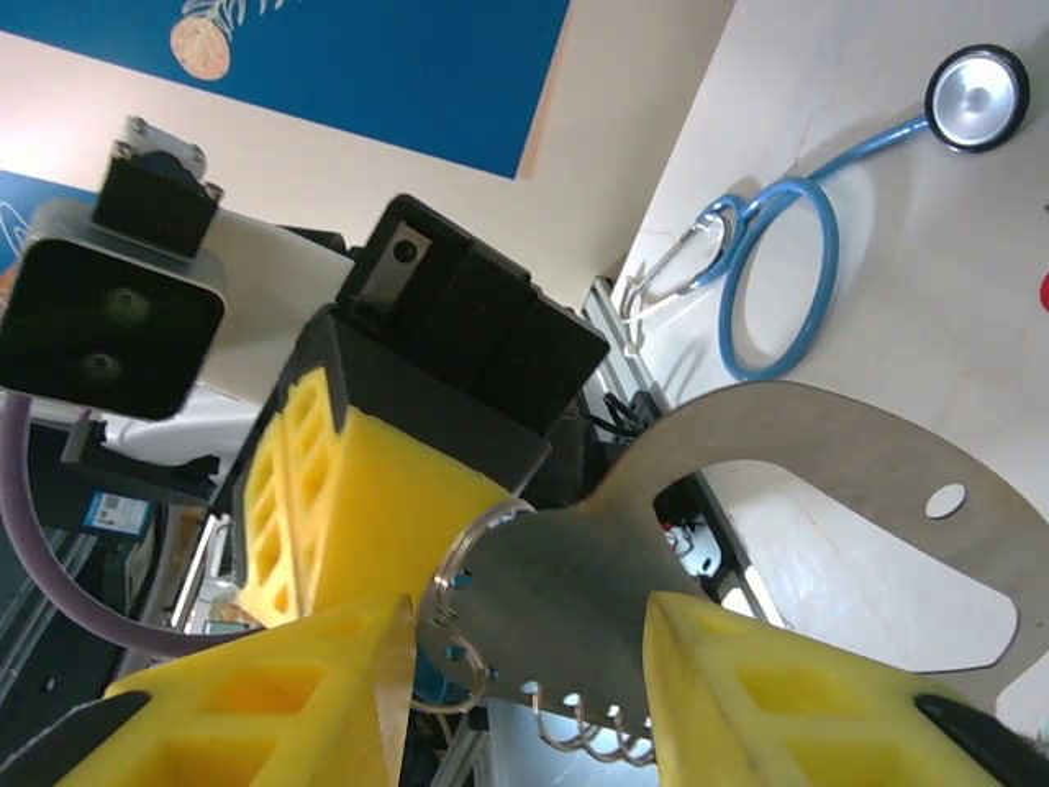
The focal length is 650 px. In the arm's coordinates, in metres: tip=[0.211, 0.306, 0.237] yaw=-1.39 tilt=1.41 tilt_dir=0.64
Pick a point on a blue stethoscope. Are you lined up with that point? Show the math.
Blue stethoscope: at (976, 97)
Spot straight below the gripper: right of the picture
Error right in the picture ≈ 0.013 m, after correcting for the viewing angle (in raw pixels, the point is left of the landing spot)
Error up in the picture ≈ 0.248 m
Picture right, in the arm's axes = (cos(yaw), sin(yaw)) = (cos(-1.39), sin(-1.39)) = (0.180, -0.984)
Picture up, in the arm's axes = (-sin(yaw), cos(yaw)) = (0.984, 0.180)
Move = error right × picture right + error up × picture up = 0.013 × (0.180, -0.984) + 0.248 × (0.984, 0.180) = (0.246, 0.032) m
Target = tip + move = (0.211, 0.306) + (0.246, 0.032) = (0.457, 0.338) m
Length of the move = √(0.246² + 0.032²) = 0.248 m
Lined up (within 0.02 m)? 0.248 ≥ 0.02, so no
